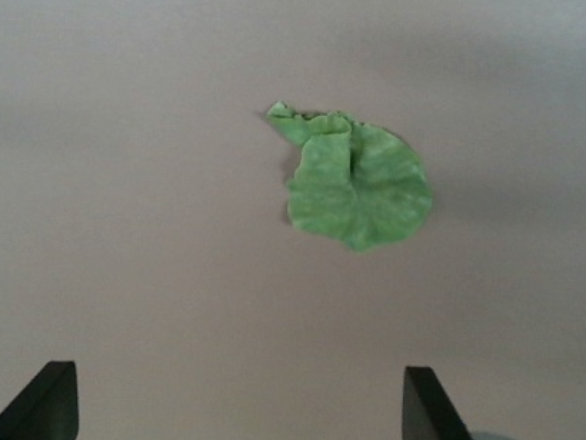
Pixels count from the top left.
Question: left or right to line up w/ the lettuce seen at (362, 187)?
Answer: right

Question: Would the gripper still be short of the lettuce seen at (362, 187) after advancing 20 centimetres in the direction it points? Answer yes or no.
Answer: yes

